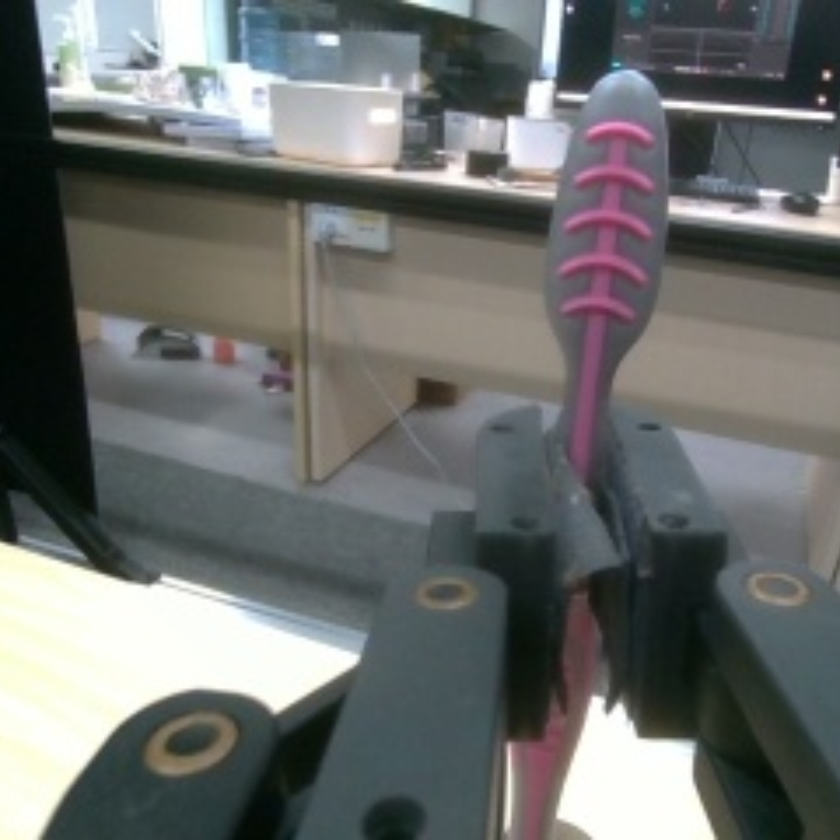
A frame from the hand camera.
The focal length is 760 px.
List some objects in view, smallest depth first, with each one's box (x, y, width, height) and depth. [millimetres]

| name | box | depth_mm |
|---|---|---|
| computer mouse | [780, 192, 39, 25] | 1414 |
| white power outlet | [308, 203, 84, 49] | 1555 |
| black keyboard | [668, 175, 92, 31] | 1603 |

